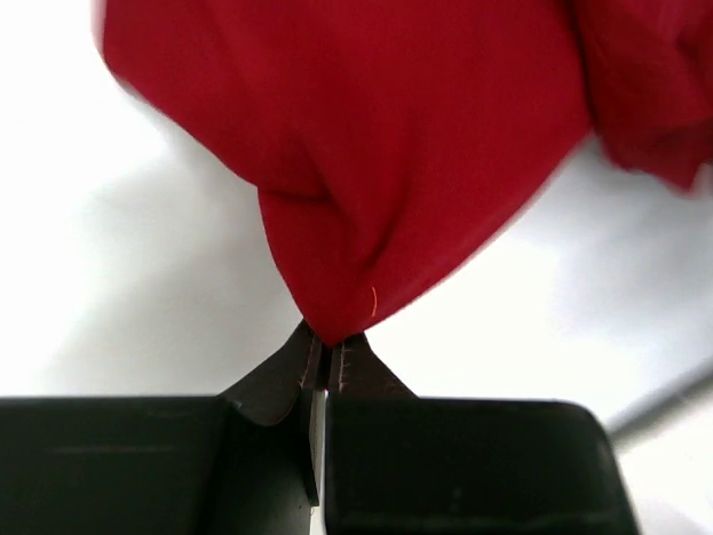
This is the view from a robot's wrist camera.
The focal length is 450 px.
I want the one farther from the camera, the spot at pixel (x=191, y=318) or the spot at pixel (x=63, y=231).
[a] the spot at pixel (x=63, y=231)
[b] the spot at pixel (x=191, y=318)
b
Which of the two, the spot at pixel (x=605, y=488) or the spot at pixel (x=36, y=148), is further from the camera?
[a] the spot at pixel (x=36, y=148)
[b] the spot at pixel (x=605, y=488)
a
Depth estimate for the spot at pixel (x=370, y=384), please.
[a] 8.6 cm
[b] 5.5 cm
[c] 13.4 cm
a
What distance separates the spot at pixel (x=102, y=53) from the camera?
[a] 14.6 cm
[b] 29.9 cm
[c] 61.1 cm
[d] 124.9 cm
a
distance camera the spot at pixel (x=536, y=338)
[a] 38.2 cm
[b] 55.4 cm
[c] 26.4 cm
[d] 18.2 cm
c
